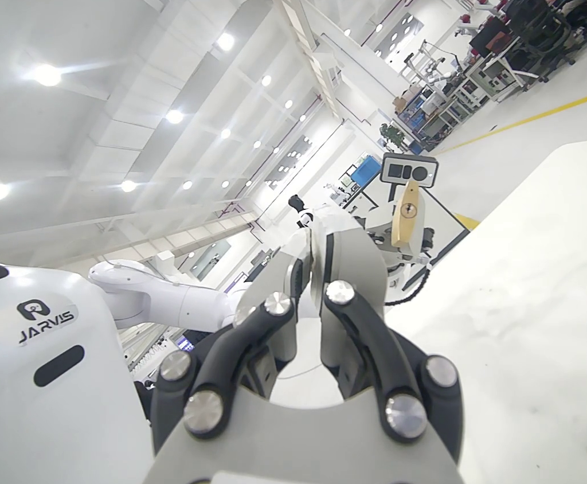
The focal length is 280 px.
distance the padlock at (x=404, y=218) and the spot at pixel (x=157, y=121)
approx 444.7 cm
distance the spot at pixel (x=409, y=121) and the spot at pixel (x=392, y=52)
approx 196.4 cm
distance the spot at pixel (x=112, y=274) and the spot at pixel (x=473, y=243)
approx 79.4 cm
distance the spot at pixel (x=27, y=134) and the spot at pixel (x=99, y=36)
approx 129.6 cm
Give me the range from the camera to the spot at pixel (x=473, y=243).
It's roughly 60.4 cm from the lens.
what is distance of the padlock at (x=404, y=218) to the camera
The depth is 20.5 cm.
